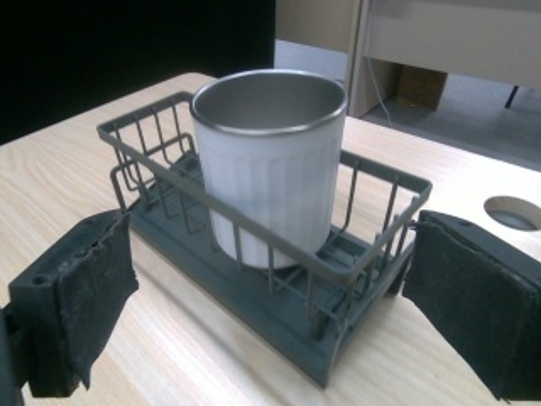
Question: How long would a straight line from the point at [327, 95] to the mug at [267, 170] be?
Answer: about 7.1 cm

Question: How long would a straight line from the point at [125, 31] to the point at [261, 122] be?
Answer: about 99.7 cm

Question: How long would a straight line from the point at [384, 71] to the point at [169, 257] be?
Answer: about 182.1 cm

